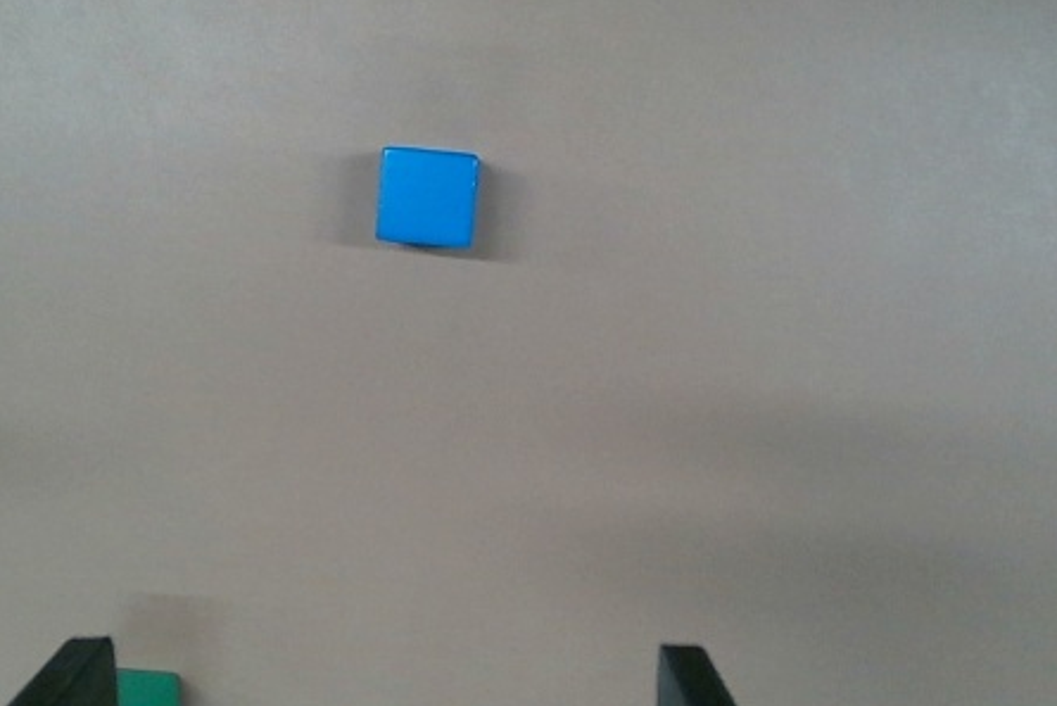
### gripper aperture needed for the blue block seen at <428, 186>, in mm? Tell me briefly.
Somewhere near 50 mm.

### how far away is the blue block seen at <428, 186> from the green cube seen at <148, 695>
[mm] Tell me briefly.
It's about 352 mm.

